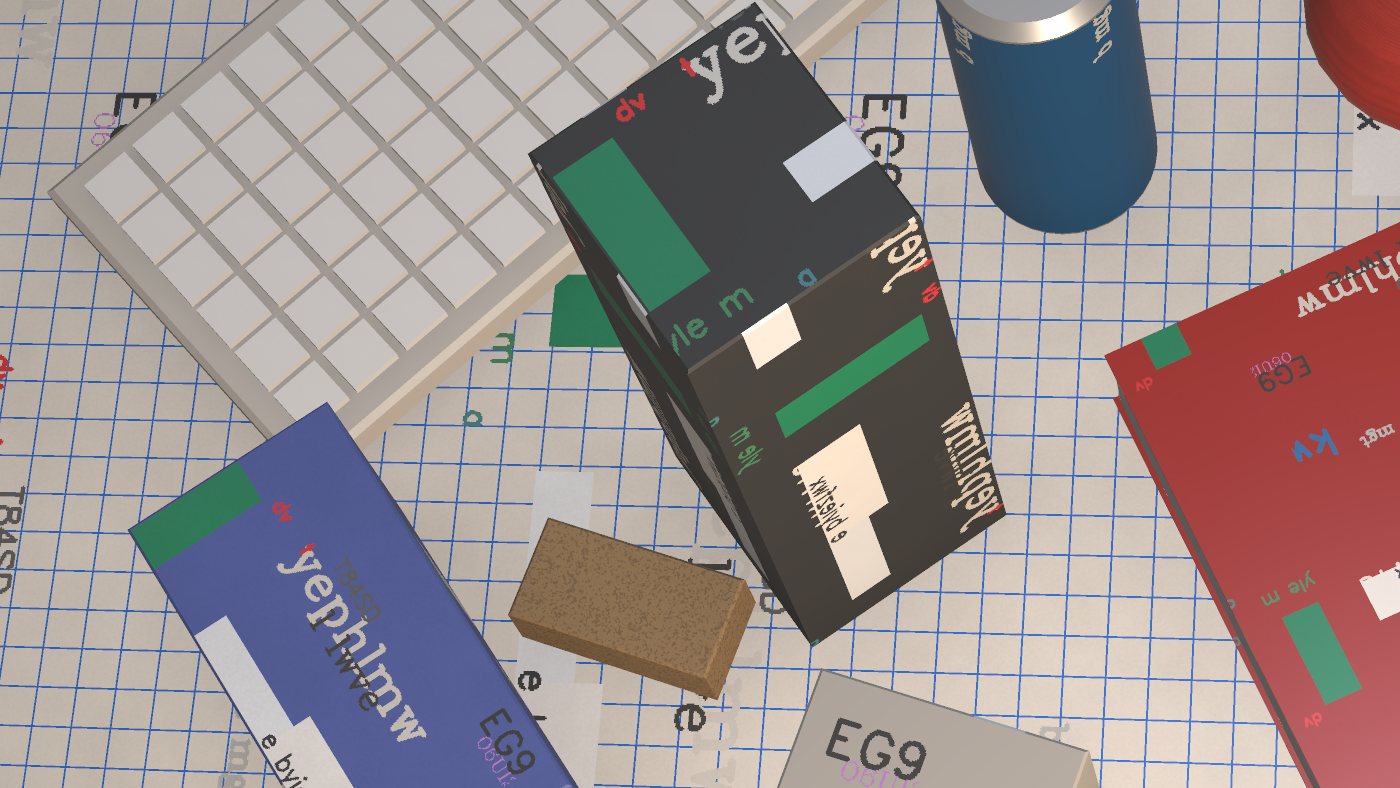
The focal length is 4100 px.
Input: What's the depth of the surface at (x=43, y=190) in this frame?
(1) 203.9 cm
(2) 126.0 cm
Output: 2
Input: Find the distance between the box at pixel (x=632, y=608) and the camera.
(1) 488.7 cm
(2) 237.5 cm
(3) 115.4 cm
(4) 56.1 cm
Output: 3
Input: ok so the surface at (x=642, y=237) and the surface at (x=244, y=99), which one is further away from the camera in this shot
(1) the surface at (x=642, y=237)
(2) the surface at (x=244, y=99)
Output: 2
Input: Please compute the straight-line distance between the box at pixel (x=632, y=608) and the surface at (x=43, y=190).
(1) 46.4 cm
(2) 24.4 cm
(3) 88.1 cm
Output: 2
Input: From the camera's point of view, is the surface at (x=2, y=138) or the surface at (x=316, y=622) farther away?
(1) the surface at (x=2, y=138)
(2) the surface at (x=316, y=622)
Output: 1
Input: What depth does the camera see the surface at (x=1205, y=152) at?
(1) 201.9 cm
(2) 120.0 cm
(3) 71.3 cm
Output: 2
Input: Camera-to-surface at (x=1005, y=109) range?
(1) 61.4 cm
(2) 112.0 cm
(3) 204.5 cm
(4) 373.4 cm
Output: 2
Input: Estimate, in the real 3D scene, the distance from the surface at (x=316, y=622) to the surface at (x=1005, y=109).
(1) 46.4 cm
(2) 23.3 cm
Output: 2
